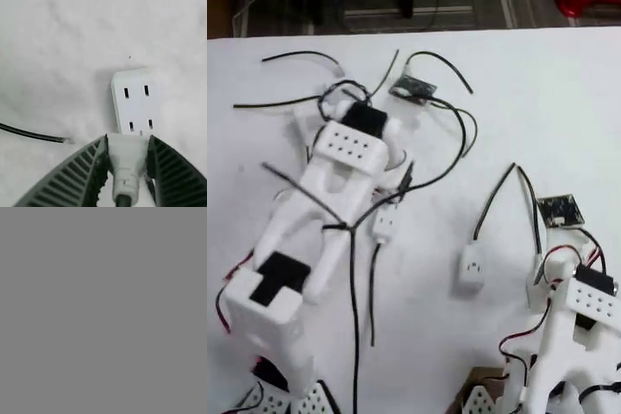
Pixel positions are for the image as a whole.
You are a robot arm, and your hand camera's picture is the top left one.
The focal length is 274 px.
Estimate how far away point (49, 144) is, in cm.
20.4
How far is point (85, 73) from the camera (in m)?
0.185
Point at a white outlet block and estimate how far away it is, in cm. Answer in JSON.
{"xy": [136, 105], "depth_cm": 17.6}
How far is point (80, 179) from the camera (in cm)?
9.8
